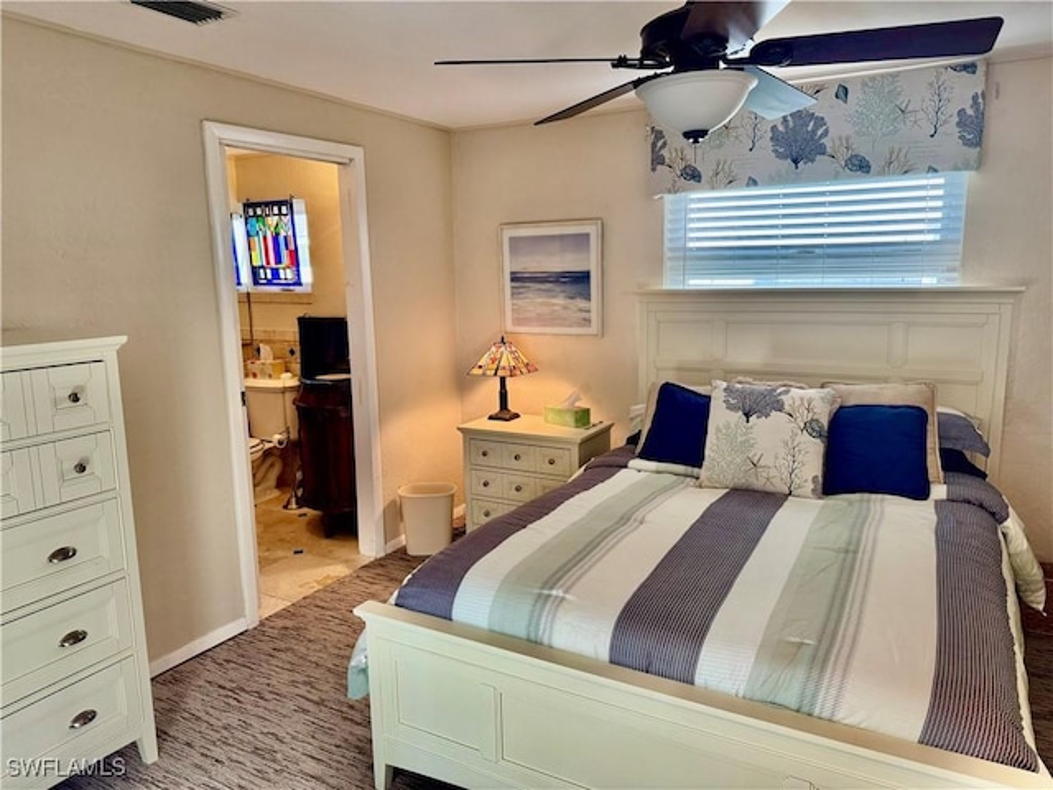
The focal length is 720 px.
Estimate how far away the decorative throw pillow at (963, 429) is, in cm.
293.2
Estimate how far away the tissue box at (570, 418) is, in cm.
381.6
